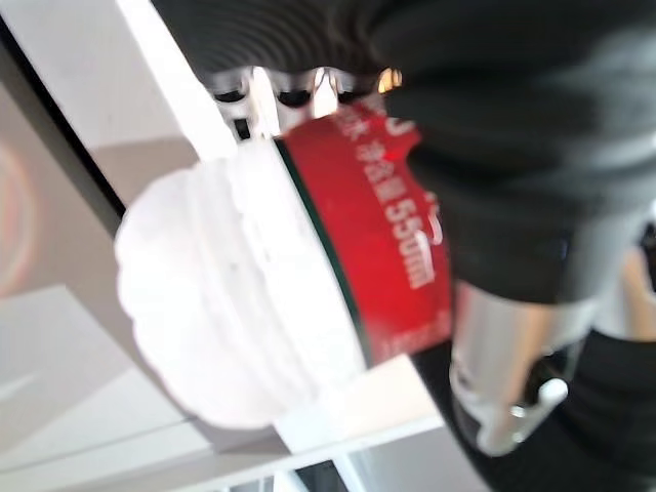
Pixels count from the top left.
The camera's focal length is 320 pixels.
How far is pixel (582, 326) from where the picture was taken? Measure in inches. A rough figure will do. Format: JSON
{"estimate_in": 3}
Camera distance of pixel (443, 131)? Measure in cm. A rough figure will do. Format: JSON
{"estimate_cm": 5}
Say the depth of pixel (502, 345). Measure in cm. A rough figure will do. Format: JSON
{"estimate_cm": 7}
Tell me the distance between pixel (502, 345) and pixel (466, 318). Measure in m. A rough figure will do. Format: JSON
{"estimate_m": 0.01}
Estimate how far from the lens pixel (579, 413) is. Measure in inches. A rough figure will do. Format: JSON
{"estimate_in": 3}
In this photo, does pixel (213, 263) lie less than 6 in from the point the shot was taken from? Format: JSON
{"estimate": true}
